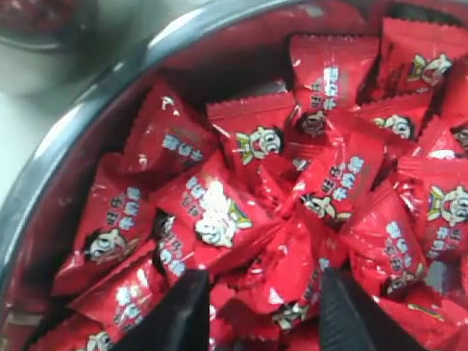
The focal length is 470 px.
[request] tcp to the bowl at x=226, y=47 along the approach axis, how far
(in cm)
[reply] 4.9 centimetres
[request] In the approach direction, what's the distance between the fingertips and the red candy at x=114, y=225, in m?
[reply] 0.031 metres
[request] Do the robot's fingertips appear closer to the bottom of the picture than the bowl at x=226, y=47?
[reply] Yep
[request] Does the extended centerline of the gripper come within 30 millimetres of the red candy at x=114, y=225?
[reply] Nope
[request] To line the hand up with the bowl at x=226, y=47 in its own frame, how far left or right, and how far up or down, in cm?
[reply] Left: 1.2 centimetres, up: 5.8 centimetres
